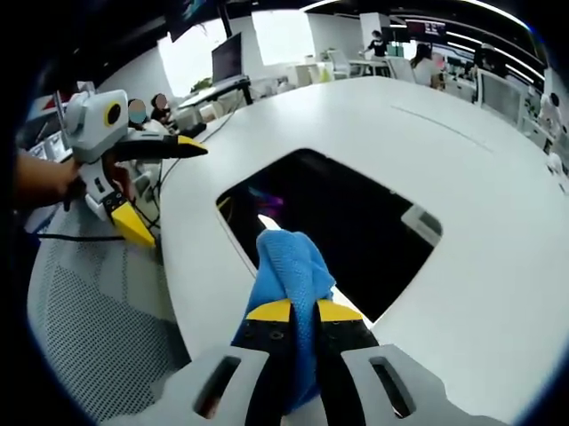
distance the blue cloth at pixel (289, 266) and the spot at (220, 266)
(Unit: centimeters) 9.4 centimetres
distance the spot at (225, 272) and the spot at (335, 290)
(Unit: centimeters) 10.3 centimetres
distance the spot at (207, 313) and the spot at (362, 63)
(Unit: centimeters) 395.3 centimetres
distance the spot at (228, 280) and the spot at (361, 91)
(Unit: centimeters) 68.6 centimetres
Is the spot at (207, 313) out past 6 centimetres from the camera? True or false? true
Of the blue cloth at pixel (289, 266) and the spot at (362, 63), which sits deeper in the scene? the spot at (362, 63)
